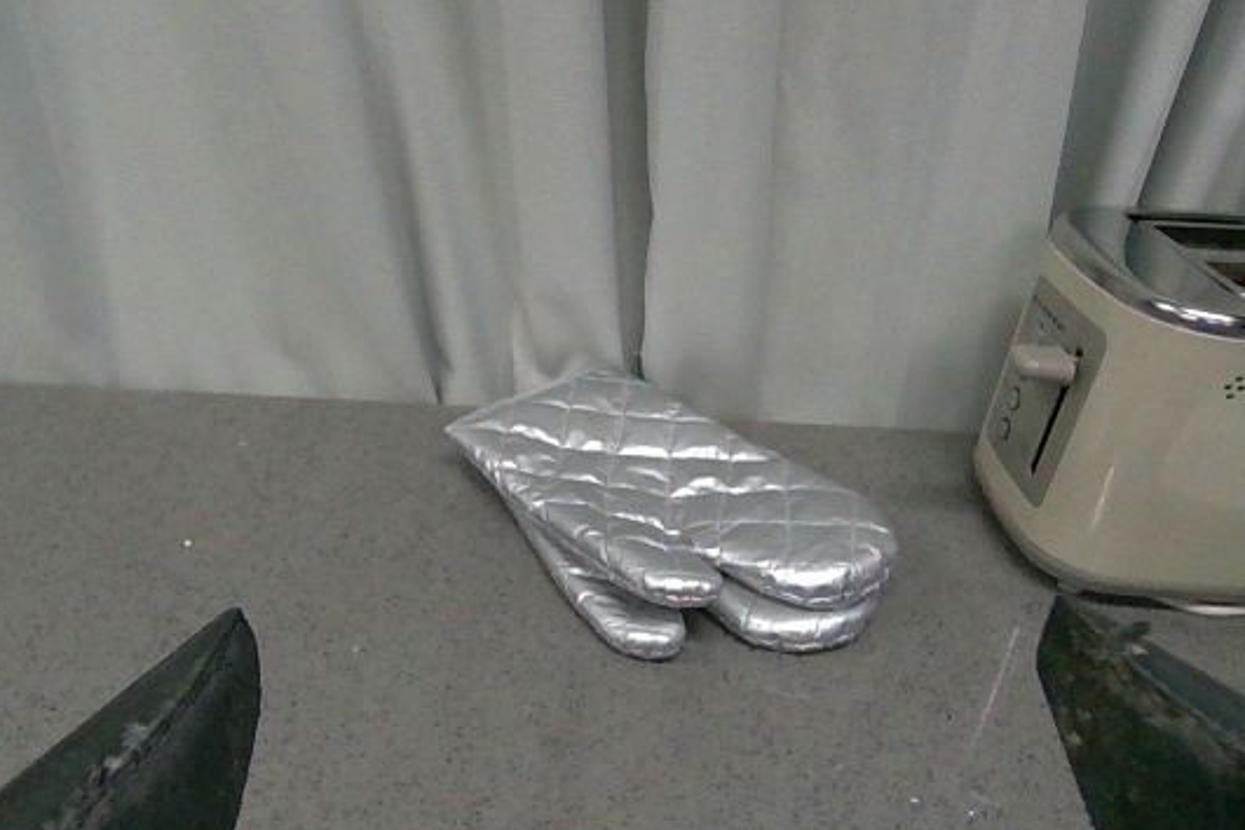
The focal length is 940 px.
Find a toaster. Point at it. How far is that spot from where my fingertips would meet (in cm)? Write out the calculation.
Where the fingertips would meet: at (644, 629), depth ≈ 10.2 cm
Toaster: at (1138, 451), depth ≈ 47.6 cm
Forward = object depth − fingertip depth = 47.6 − 10.2 = 37.4 cm
Right of the fingertips ≈ 29.2 cm
Down from the fingertips ≈ -2.3 cm
Total distance = √(forward² + right² + down²) = √(37.4² + 29.2² + (-2.3)²) = 47.5 cm
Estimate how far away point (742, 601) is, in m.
0.50
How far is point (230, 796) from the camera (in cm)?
9.0
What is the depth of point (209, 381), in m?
0.72
